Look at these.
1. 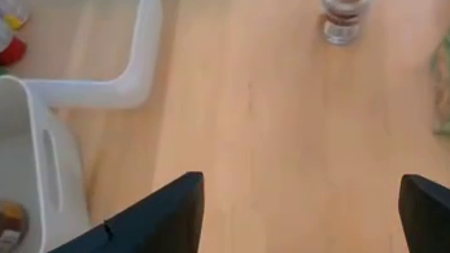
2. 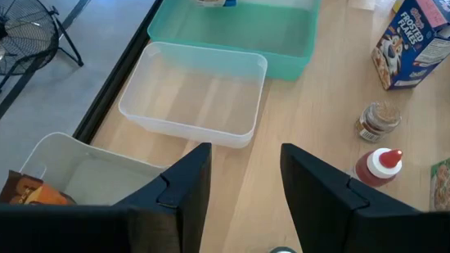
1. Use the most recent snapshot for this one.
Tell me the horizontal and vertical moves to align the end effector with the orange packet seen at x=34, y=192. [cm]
21.0cm to the left and 12.5cm down.
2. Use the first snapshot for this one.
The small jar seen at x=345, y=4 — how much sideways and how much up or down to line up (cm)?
5.4cm to the right and 2.7cm up.
